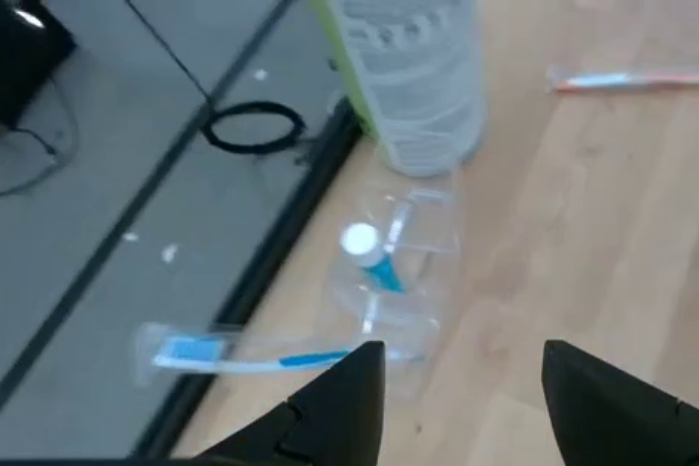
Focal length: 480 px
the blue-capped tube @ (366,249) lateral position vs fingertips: left: 0.043 m
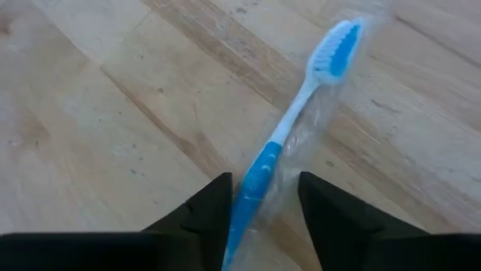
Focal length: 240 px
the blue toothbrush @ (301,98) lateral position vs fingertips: right: 0.017 m
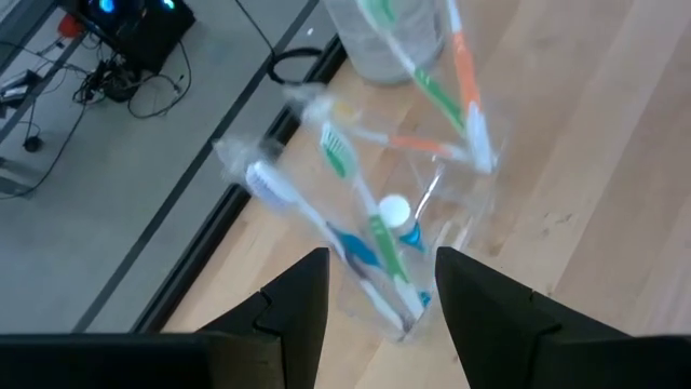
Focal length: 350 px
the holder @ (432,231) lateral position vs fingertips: right: 0.064 m
